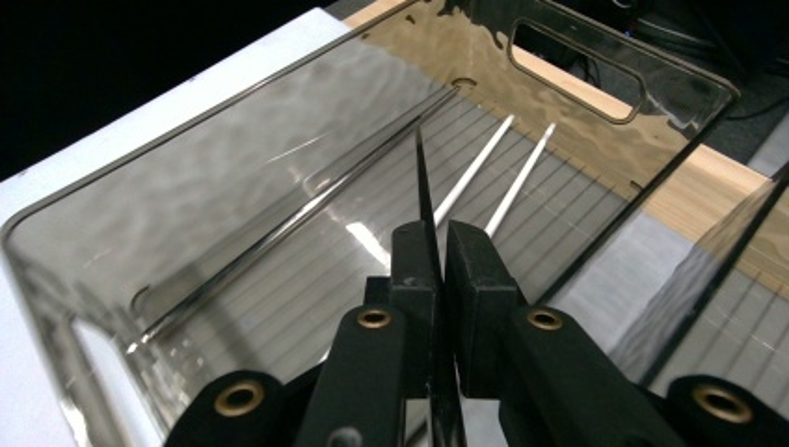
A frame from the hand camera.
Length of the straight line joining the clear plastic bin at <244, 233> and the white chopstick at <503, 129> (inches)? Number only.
6.7
